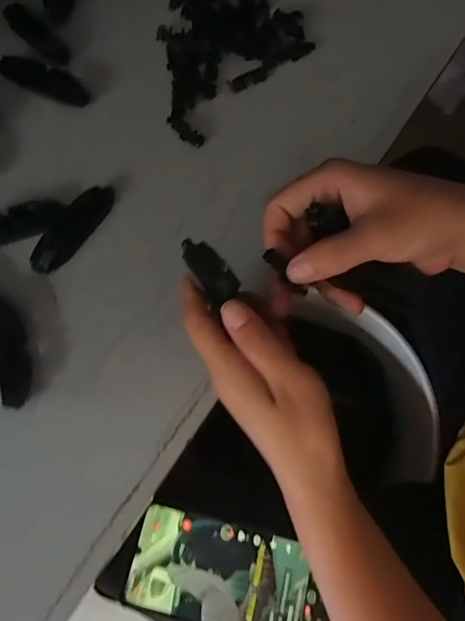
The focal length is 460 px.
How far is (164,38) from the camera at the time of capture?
39.4 centimetres

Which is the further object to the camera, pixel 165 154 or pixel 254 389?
pixel 165 154

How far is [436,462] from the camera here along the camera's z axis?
475 mm

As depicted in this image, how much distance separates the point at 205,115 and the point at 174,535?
342mm

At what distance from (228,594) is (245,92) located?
15.91 inches

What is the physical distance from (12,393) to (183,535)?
18.3cm

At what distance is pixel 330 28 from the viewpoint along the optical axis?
0.407m

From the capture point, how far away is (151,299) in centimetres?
33.1

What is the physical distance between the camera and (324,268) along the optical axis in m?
0.239

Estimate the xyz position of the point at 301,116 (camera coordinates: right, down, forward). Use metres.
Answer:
(0.056, -0.158, 0.372)

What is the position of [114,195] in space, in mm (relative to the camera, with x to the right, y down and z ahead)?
(-89, -88, 350)

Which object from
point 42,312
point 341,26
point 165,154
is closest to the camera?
point 42,312

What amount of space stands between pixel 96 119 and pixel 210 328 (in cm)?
22.0

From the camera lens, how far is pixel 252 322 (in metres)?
0.243

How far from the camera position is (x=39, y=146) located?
14.29 inches

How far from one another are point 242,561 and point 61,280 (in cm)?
26.1

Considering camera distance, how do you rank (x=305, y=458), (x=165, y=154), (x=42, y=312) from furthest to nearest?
(x=165, y=154), (x=42, y=312), (x=305, y=458)

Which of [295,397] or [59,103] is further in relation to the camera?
[59,103]

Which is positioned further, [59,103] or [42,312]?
[59,103]

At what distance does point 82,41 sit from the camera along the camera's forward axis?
1.297ft

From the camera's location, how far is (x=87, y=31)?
1.312 ft

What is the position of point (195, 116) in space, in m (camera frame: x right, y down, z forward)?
(-0.030, -0.157, 0.371)

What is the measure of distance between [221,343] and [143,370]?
9.0cm
